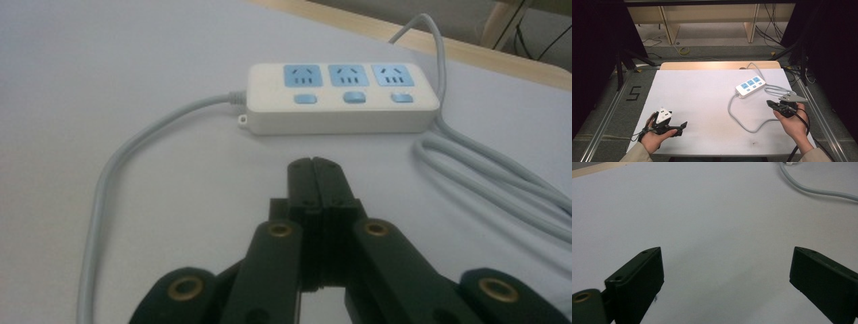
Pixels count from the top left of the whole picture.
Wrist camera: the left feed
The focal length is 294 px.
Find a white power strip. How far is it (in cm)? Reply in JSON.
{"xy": [340, 99], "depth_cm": 25.0}
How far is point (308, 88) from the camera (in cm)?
25.8
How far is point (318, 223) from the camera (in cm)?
8.3
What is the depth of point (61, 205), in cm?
21.5
